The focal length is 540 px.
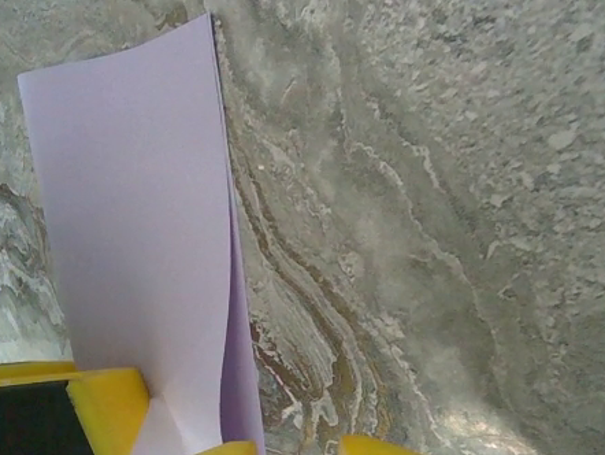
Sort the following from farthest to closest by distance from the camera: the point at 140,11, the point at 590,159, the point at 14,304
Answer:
the point at 14,304 > the point at 140,11 > the point at 590,159

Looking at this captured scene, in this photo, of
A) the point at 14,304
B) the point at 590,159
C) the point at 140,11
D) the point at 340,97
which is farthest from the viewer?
the point at 14,304

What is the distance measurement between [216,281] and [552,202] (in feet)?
0.307

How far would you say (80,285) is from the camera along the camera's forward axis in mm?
215

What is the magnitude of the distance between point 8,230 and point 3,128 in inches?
2.08

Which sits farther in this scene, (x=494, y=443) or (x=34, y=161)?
(x=34, y=161)

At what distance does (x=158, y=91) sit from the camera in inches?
6.16

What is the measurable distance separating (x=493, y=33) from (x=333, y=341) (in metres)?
0.071

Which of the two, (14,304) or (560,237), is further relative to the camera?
(14,304)

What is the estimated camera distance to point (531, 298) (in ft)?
0.294

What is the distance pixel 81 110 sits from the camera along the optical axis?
0.629 ft

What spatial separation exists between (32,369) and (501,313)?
17.7 centimetres

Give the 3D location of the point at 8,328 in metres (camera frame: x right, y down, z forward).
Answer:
(-0.169, 0.058, 0.299)

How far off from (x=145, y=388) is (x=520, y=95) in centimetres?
15.7

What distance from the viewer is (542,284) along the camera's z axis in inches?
3.46

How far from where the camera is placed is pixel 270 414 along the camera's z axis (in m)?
0.143

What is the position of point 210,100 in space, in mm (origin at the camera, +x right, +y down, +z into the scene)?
(-24, -33, 141)

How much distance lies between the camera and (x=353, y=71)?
10.8 centimetres

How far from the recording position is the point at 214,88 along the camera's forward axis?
0.455 ft

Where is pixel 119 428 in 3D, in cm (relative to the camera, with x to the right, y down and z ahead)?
(-5.8, 6.3, 16.4)

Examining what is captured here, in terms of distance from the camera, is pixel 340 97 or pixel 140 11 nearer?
pixel 340 97

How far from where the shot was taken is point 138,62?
0.161 metres

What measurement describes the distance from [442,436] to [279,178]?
6.7cm
